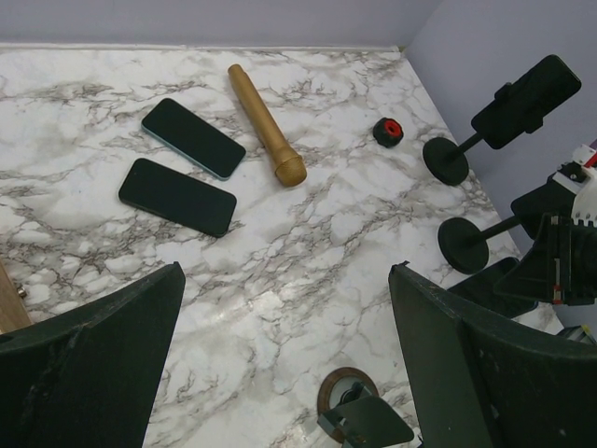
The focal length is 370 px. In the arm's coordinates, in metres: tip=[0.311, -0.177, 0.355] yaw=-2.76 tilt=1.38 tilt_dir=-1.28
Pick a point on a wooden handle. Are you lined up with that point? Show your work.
Wooden handle: pixel (13, 315)
Going straight down, the gripper lands at: (181, 368)
Gap right in the image ≈ -0.172 m
Gap up in the image ≈ 0.040 m
Image right, in the arm's axes = (cos(yaw), sin(yaw)) = (cos(-2.76), sin(-2.76)) = (-0.928, -0.372)
Image up, in the arm's axes = (-sin(yaw), cos(yaw)) = (0.372, -0.928)
Move = gap right × image right + gap up × image up = -0.172 × (-0.928, -0.372) + 0.040 × (0.372, -0.928) = (0.174, 0.027) m
Goal = tip + move = (0.311, -0.177) + (0.174, 0.027) = (0.485, -0.150) m
Distance to move = √(0.174² + 0.027²) = 0.176 m
Lined up (within 0.02 m)? 0.176 ≥ 0.02, so no
